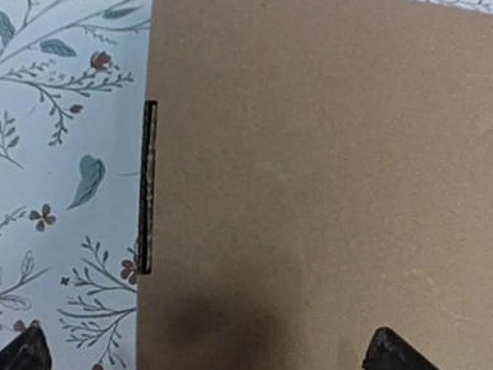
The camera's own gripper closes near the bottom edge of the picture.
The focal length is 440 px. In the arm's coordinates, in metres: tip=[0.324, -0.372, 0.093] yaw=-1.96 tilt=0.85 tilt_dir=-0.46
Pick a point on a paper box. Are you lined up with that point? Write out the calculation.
Paper box: at (378, 161)
Where the gripper would land if lowered straight down: (200, 348)
Error right in the picture ≈ 0.063 m
Error up in the picture ≈ 0.062 m
Picture right, in the arm's axes = (cos(yaw), sin(yaw)) = (cos(-1.96), sin(-1.96)) = (-0.379, -0.925)
Picture up, in the arm's axes = (-sin(yaw), cos(yaw)) = (0.925, -0.379)
Move = error right · picture right + error up · picture up = 0.063 · (-0.379, -0.925) + 0.062 · (0.925, -0.379) = (0.033, -0.082) m
Goal = tip + move = (0.324, -0.372) + (0.033, -0.082) = (0.357, -0.454) m
Distance to move = √(0.033² + (-0.082)²) = 0.088 m
Lined up (within 0.02 m)? 0.088 ≥ 0.02, so no
